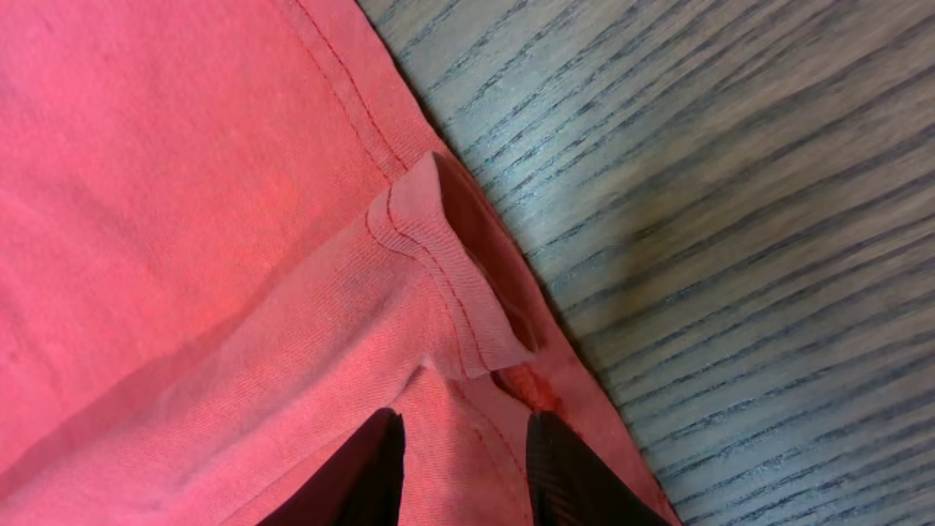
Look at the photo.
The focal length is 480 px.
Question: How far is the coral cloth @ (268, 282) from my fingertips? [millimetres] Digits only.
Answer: 81

